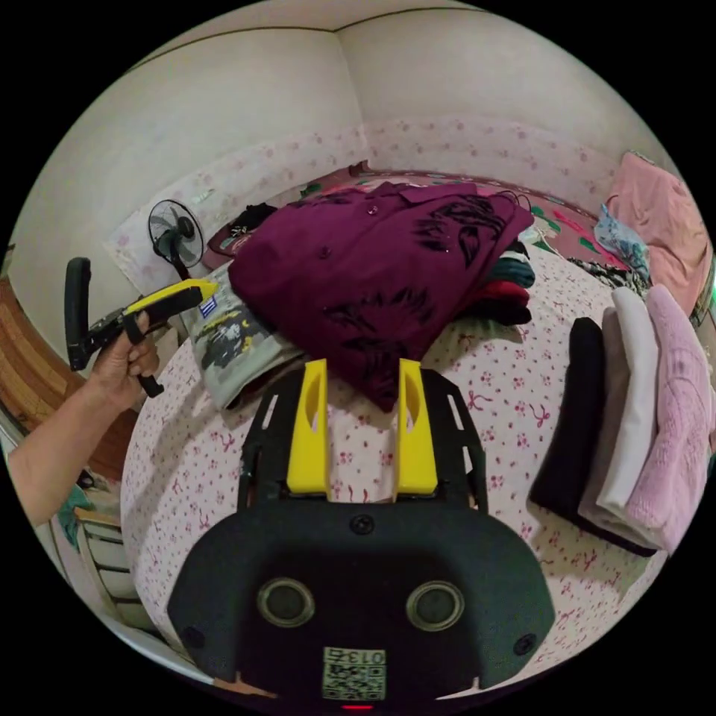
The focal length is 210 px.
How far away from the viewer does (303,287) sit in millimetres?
237

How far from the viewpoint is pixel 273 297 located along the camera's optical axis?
25.6cm

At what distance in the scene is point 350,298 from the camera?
8.81 inches

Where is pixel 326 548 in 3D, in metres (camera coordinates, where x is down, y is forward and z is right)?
(0.045, 0.039, -0.008)

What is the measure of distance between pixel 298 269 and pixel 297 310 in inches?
2.10

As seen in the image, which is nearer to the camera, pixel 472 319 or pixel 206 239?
pixel 472 319

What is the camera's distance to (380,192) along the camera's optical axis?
275 mm

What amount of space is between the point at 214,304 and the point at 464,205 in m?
0.402

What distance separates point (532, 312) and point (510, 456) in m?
0.267

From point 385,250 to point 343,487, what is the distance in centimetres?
28.6

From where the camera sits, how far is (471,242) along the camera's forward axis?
0.657 ft

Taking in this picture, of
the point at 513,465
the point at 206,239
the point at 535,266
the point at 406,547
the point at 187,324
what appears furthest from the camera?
the point at 206,239

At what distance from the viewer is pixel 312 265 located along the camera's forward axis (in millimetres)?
236

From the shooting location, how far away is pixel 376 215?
243 mm

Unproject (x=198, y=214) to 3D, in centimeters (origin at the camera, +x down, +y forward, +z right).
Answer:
(-112.7, 104.5, -122.1)

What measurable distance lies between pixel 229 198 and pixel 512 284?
1965 millimetres

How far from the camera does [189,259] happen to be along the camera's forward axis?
3.093 feet

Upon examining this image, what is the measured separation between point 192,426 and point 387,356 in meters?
0.389

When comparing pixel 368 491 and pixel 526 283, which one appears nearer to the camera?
pixel 368 491

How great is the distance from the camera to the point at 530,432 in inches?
8.12

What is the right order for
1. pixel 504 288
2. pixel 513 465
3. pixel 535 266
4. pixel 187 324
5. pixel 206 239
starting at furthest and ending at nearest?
pixel 206 239
pixel 535 266
pixel 187 324
pixel 504 288
pixel 513 465

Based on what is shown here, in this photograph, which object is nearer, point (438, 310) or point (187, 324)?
point (438, 310)

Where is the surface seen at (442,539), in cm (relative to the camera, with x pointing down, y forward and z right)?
(4.5, 4.0, 2.1)
